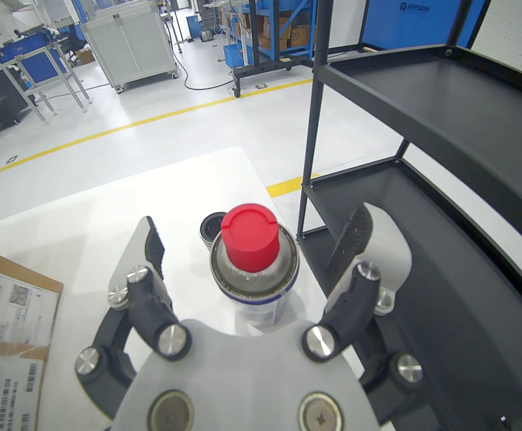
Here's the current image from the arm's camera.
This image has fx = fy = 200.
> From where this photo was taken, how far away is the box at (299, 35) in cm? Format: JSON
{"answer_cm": 241}
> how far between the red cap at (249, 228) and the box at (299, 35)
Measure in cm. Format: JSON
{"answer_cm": 330}
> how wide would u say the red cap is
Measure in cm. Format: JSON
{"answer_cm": 3}
